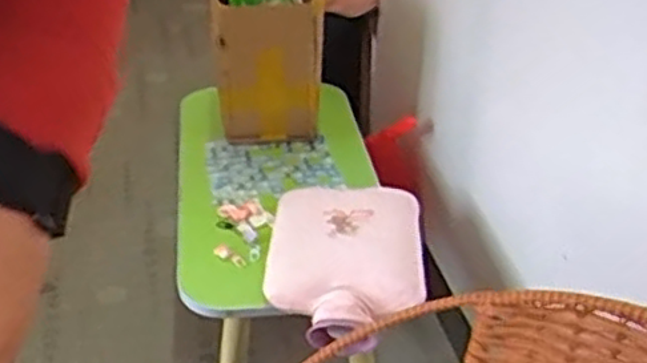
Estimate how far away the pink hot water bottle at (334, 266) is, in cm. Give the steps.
Opposite edges: (263, 275), (425, 275)
Physical span ≈ 20.4 cm
Span in pixels = 425 − 263 = 162 px
Focal length ≈ 820 px
Distance = focal length × physical span ÷ span in pixels = 820 × 20.4 ÷ 162 = 103.3 cm
